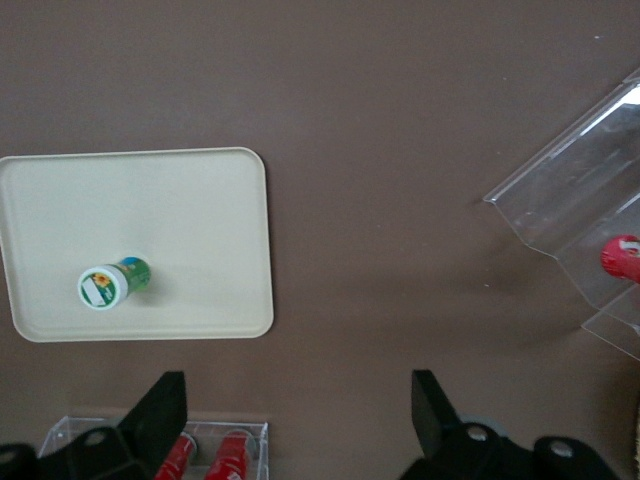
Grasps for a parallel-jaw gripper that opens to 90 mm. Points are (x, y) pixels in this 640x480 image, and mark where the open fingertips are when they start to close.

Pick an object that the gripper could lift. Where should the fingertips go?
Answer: [[99, 257], [126, 308]]

